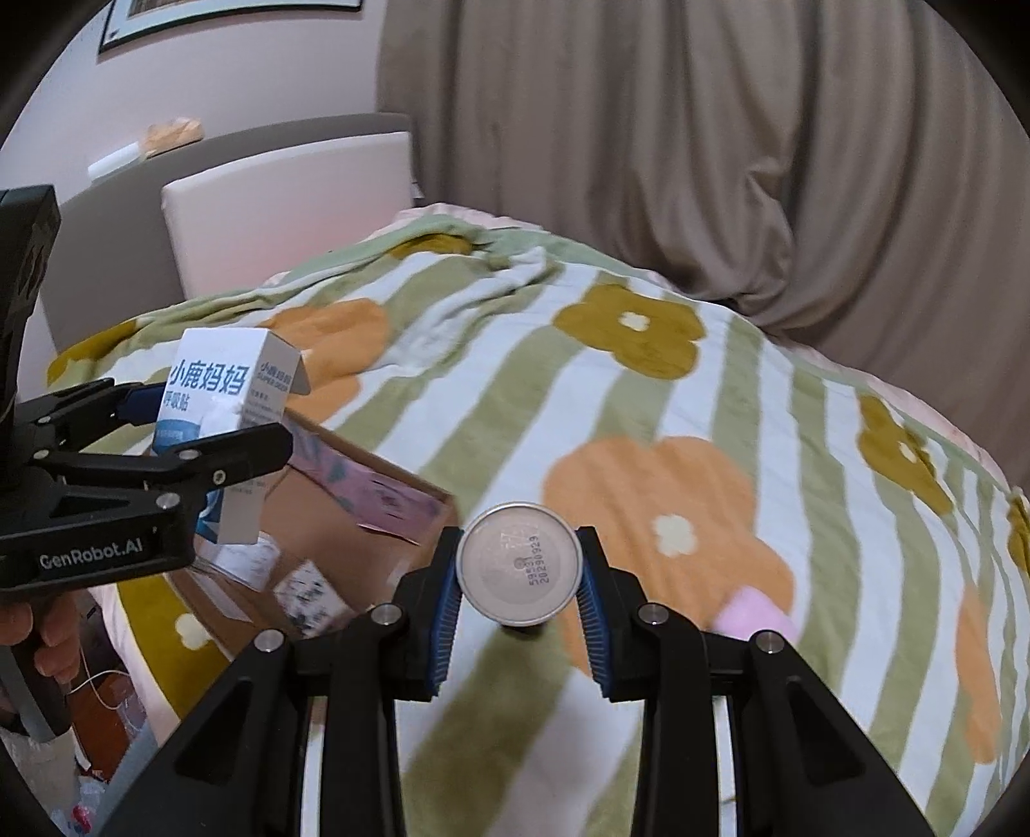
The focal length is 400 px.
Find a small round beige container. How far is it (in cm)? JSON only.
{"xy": [520, 556], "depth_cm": 10.4}
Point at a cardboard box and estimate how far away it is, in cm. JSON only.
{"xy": [362, 562], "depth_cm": 31.3}
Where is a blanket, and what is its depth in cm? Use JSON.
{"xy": [759, 489], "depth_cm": 38.4}
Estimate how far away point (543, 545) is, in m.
0.105
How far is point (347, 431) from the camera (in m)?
0.436
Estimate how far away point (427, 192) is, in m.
1.028
